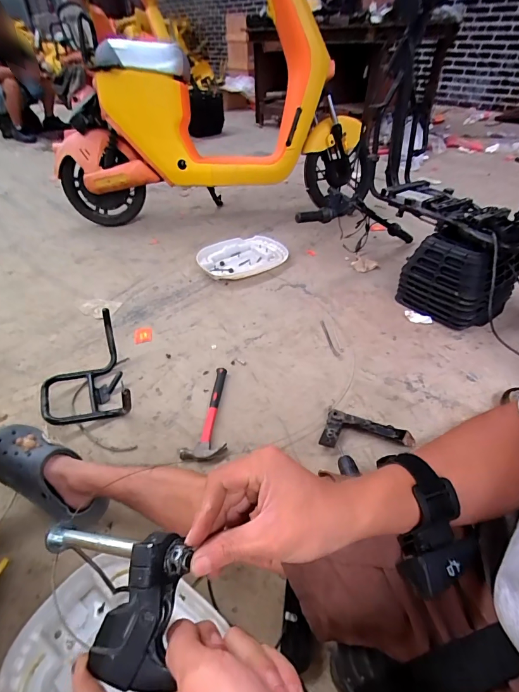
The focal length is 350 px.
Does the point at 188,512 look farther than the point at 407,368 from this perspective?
No

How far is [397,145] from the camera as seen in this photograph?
1.15m

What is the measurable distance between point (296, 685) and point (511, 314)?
1222mm

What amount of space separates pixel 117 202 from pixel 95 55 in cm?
52.8

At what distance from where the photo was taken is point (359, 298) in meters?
1.24

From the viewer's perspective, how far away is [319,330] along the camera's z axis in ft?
3.63

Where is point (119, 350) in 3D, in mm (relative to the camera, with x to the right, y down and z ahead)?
(-424, 14, 1069)

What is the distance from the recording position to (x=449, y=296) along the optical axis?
3.397 ft

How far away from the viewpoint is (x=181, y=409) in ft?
2.91

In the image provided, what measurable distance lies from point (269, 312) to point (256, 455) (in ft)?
3.05

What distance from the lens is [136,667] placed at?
0.704ft

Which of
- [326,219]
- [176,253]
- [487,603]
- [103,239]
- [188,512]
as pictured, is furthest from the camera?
[103,239]

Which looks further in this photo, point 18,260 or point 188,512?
point 18,260

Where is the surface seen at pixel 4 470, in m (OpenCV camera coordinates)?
(-0.484, 0.238, 0.671)

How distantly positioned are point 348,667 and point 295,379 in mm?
587

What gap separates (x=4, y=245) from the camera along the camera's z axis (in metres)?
1.62

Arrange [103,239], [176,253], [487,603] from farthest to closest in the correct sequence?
[103,239], [176,253], [487,603]

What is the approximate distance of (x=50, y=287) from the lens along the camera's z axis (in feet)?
4.31

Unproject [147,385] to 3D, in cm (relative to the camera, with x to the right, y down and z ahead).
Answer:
(-30.4, 10.8, 96.0)

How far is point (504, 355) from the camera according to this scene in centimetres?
96.5

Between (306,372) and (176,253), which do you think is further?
(176,253)

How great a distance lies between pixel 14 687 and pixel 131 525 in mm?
258

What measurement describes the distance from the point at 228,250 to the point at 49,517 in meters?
1.07
